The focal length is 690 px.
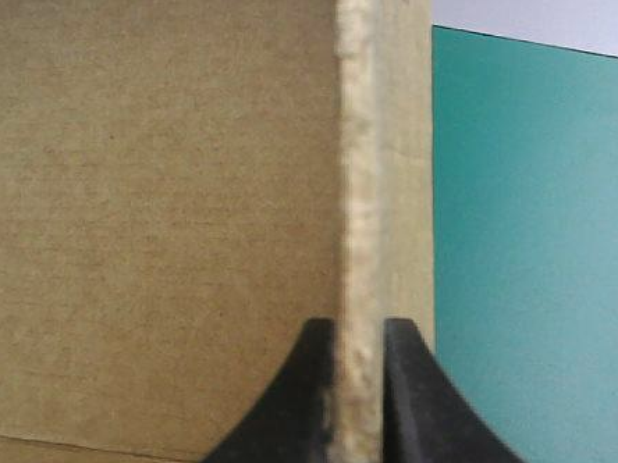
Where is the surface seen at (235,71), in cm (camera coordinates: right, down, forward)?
(-1.8, -3.9, 16.7)

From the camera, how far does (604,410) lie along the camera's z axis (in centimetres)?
40.0

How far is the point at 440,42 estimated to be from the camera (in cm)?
58.1

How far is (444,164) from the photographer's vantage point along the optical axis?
20.32 inches

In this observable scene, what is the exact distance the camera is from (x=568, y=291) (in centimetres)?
44.0

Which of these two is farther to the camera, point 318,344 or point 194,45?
point 194,45

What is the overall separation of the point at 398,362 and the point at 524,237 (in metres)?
0.391

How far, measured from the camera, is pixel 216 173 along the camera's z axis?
0.170 metres

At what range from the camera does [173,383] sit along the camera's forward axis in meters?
0.177

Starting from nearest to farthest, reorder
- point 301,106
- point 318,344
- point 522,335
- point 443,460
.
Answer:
point 443,460
point 318,344
point 301,106
point 522,335

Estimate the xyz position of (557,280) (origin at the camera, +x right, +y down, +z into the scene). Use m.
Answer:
(0.163, 0.032, 0.446)

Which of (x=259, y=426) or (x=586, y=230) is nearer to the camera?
(x=259, y=426)

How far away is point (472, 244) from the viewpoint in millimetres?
477

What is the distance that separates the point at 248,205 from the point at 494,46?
1.488 feet

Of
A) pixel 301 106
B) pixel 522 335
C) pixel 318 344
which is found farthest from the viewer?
pixel 522 335

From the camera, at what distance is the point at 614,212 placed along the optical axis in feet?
1.503

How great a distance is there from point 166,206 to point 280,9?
56mm

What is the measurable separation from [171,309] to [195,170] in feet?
0.116

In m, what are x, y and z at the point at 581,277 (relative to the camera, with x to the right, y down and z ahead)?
(0.177, 0.030, 0.443)

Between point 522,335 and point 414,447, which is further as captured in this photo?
point 522,335

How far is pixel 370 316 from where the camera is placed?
3.69 inches

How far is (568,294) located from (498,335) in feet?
0.174

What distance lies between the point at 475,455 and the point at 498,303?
38.7 cm
